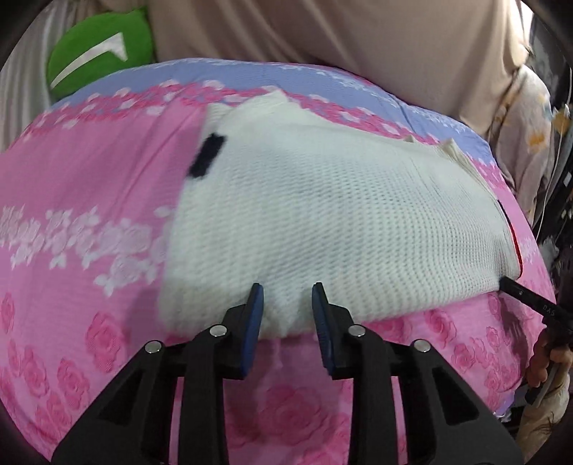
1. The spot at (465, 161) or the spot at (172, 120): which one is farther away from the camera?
The spot at (465, 161)
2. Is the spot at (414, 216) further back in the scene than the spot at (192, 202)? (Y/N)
Y
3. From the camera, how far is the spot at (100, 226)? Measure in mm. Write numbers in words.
One hundred twenty-eight millimetres
